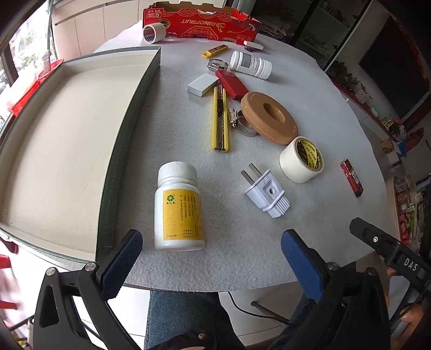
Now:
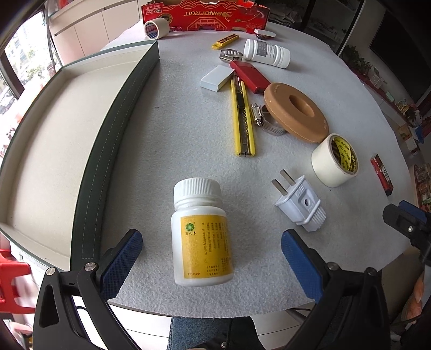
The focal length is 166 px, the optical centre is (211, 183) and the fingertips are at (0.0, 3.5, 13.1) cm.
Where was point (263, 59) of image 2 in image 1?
[246, 70]
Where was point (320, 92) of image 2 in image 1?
[297, 102]
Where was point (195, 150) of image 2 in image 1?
[178, 144]
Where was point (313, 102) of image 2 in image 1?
[286, 110]
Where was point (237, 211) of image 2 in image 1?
[210, 195]
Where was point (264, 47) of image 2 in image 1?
[248, 59]
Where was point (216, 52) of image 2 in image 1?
[205, 61]
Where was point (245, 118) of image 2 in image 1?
[222, 120]
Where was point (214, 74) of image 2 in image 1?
[200, 81]
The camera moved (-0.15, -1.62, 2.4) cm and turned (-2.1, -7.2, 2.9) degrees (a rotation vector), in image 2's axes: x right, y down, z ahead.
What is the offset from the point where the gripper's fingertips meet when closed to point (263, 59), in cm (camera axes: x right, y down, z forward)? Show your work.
In image 1: (246, 70)
Lens distortion: too large to triangulate
Depth by eye ≈ 19.4 cm
Right of the camera ≈ 8.1 cm
Down from the camera ≈ -19.3 cm
Offset = (right, down, depth) − fingertips = (8.1, -19.3, 19.4) − (0.0, 3.5, 13.1) = (8.1, -22.8, 6.3) cm
Is that point where the fingertips would close? no
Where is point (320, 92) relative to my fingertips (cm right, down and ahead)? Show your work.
In image 1: (297, 102)
Lens distortion: too large to triangulate
Depth by eye ≈ 20.0 cm
Right of the camera ≈ 18.1 cm
Down from the camera ≈ -15.2 cm
Offset = (right, down, depth) − fingertips = (18.1, -15.2, 20.0) − (0.0, 3.5, 13.1) = (18.1, -18.7, 6.9) cm
Is that point where the fingertips would close? no
